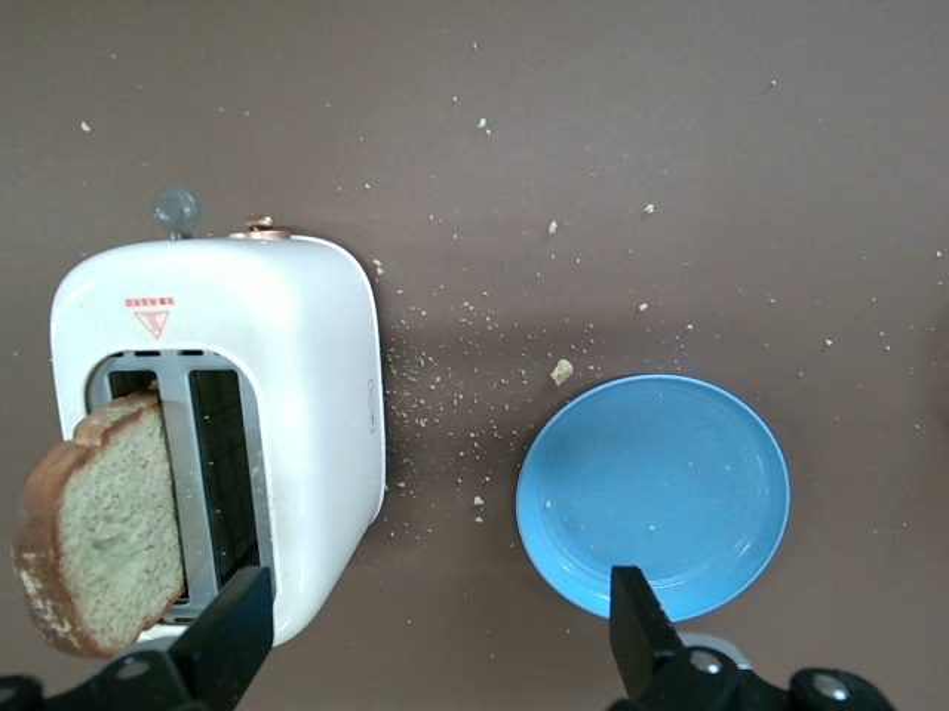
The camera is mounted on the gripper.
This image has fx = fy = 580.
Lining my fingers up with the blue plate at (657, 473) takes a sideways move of 14 centimetres right.
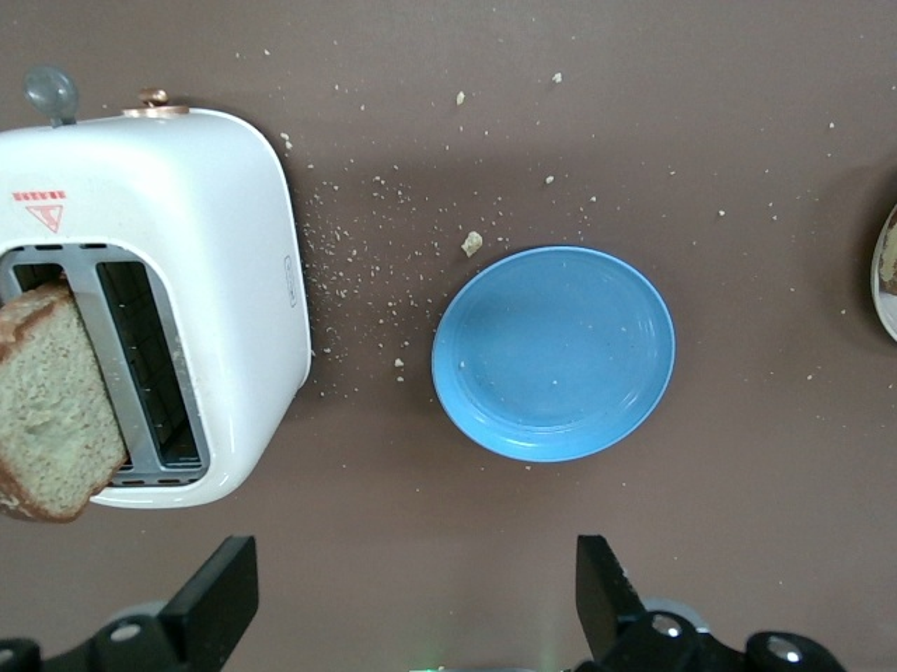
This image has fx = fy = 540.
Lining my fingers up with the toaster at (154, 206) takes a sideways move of 13 centimetres left.
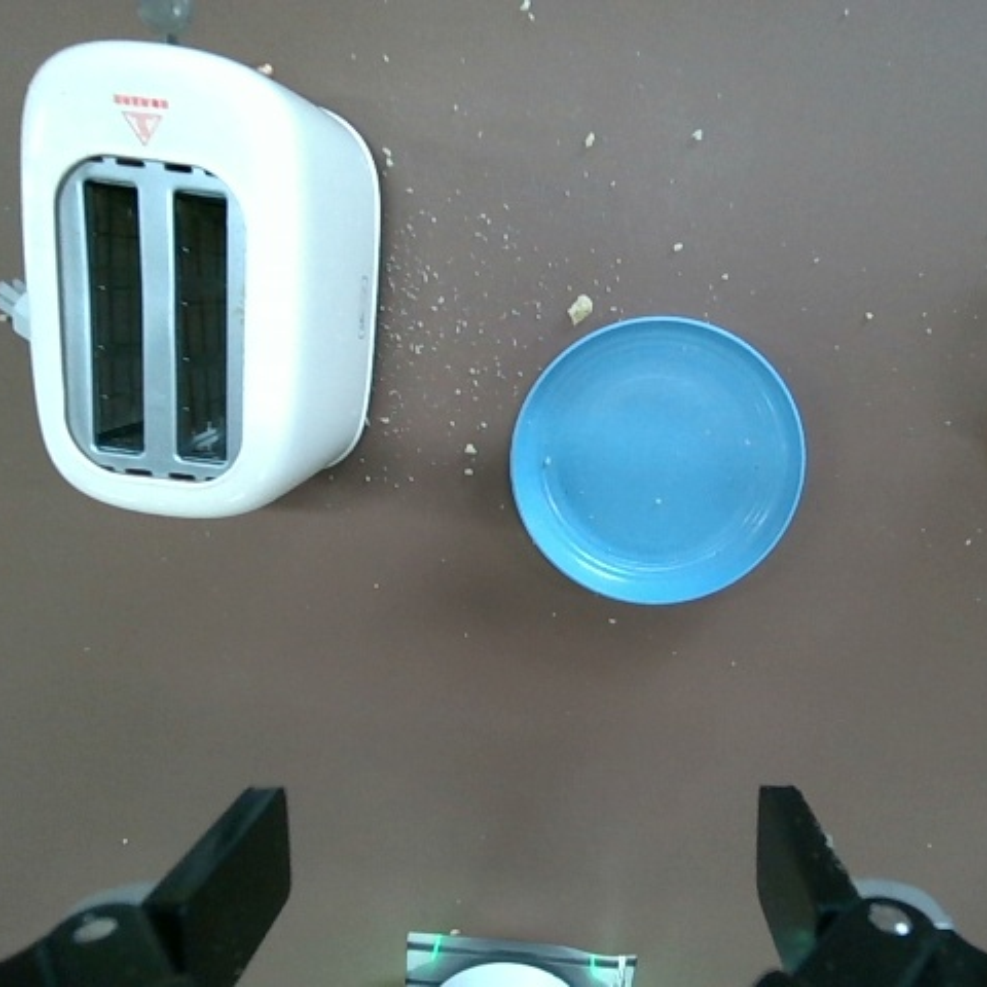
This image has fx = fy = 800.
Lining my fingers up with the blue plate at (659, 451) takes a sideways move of 7 centimetres right.
